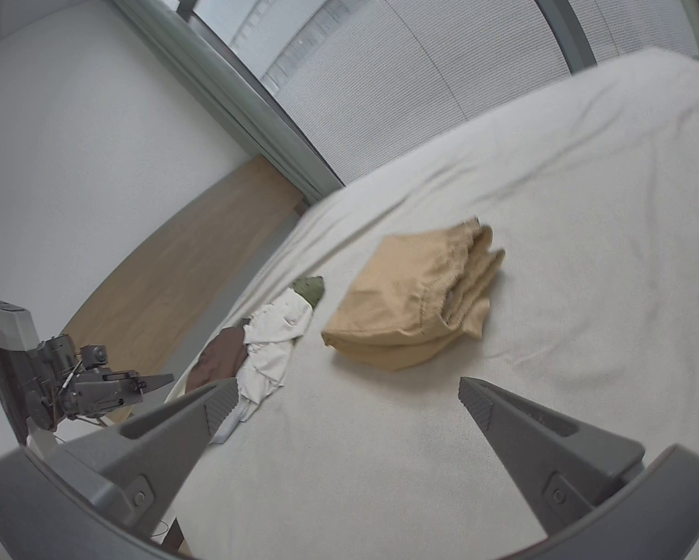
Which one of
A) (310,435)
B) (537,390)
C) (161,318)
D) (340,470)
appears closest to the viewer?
(537,390)

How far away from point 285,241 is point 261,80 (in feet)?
3.192

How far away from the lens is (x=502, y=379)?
0.195 m

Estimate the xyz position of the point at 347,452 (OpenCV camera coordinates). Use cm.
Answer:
(-0.2, 20.4, 24.9)

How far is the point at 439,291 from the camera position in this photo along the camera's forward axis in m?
0.230

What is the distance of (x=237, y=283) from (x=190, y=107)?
3.695 ft

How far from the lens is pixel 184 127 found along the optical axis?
1.005 m

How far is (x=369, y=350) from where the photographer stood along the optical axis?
0.307m

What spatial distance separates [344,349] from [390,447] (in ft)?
0.501

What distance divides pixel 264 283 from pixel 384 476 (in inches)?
33.10

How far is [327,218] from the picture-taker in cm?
99.9

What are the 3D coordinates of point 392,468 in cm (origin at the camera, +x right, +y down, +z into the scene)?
(4.4, 19.2, 20.5)

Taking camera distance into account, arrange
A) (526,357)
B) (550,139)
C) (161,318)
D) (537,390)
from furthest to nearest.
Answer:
(161,318) > (550,139) > (526,357) > (537,390)

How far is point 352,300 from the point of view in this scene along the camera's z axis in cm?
36.6

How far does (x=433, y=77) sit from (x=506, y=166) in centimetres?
76.0

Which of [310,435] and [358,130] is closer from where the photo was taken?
[310,435]

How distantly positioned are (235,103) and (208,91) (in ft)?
0.752

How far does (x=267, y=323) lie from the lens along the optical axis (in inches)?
20.33

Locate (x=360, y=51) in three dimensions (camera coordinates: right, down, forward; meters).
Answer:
(0.056, -1.041, 0.806)

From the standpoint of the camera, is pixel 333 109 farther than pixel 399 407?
Yes

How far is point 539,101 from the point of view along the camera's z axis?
0.490 meters

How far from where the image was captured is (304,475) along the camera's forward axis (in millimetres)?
255

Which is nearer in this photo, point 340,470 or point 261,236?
point 340,470
